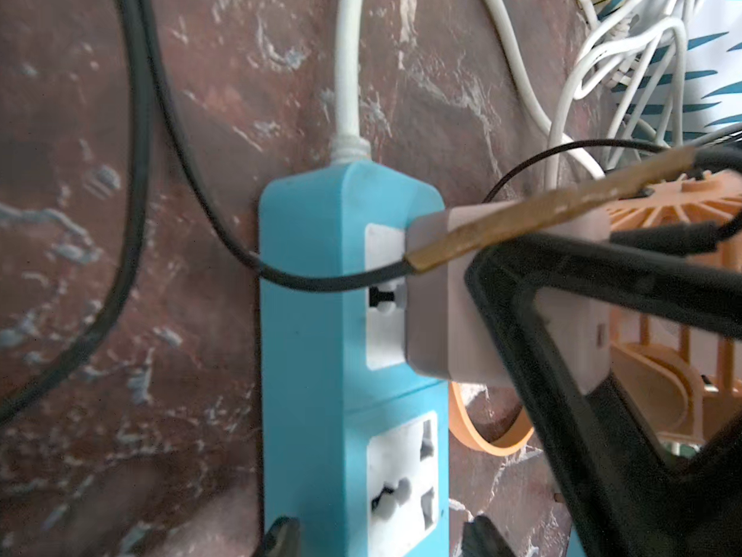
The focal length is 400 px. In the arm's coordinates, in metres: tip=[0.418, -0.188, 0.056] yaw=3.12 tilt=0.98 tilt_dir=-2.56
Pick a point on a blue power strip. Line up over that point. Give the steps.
Blue power strip: pixel (355, 425)
Going straight down, the gripper lands at: (380, 532)
Gap right in the picture ≈ -0.005 m
Gap up in the picture ≈ 0.024 m
Picture right, in the arm's axes = (cos(yaw), sin(yaw)) = (cos(3.12), sin(3.12)) = (-1.000, 0.022)
Picture up, in the arm's axes = (-sin(yaw), cos(yaw)) = (-0.022, -1.000)
Move = gap right × picture right + gap up × picture up = -0.005 × (-1.000, 0.022) + 0.024 × (-0.022, -1.000) = (0.004, -0.024) m
Target = tip + move = (0.418, -0.188) + (0.004, -0.024) = (0.422, -0.212) m
Length of the move = √(0.004² + (-0.024)²) = 0.024 m
Already lined up (within 0.02 m)? 0.024 ≥ 0.02, so no
